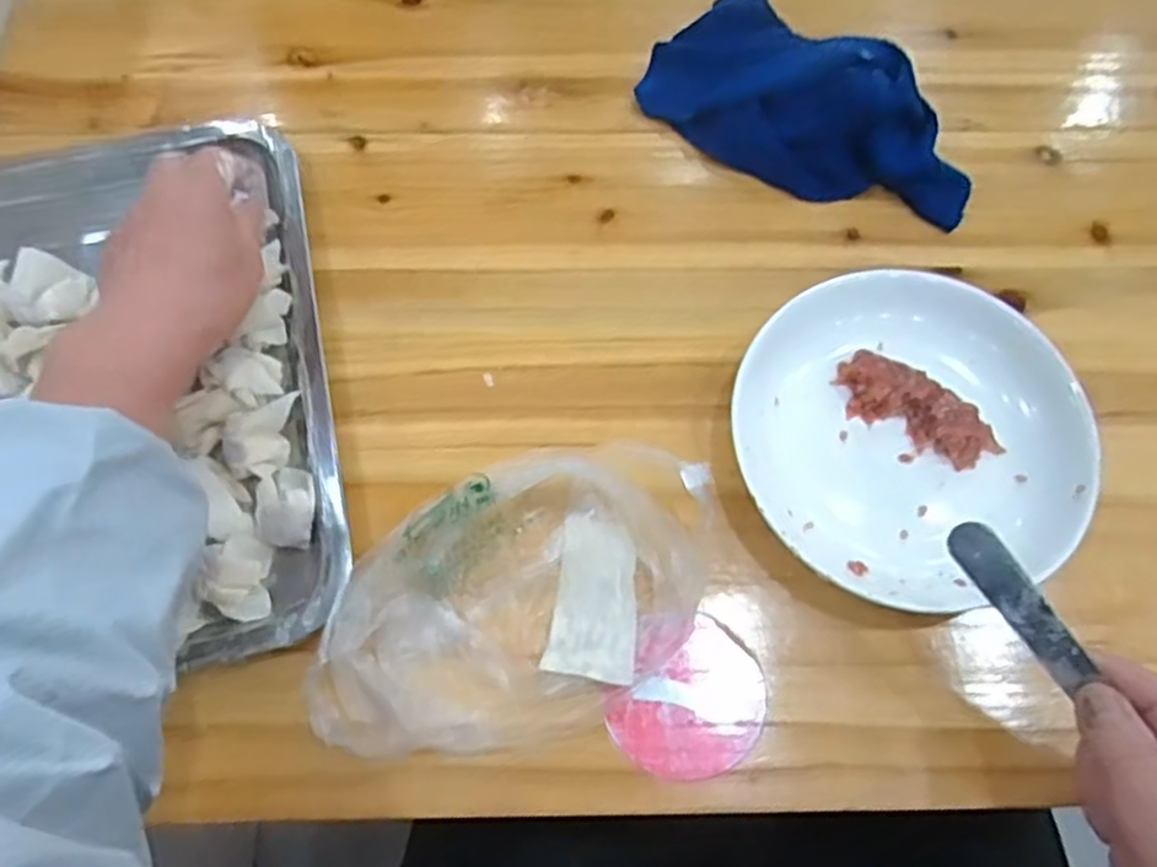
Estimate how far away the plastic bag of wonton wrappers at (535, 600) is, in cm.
38.9
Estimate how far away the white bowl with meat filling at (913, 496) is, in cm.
43.4
